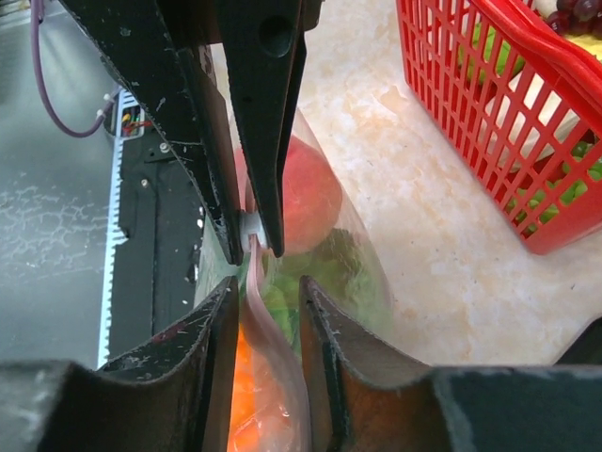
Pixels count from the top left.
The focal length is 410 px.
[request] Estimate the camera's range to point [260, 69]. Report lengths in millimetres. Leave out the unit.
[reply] 93
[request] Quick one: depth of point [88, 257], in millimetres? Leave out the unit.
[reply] 491
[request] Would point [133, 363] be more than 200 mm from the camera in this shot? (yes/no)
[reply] No
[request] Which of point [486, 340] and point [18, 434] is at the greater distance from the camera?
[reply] point [486, 340]
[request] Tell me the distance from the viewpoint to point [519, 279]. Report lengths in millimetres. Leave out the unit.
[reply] 402
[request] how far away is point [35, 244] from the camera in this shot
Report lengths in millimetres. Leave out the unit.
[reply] 512
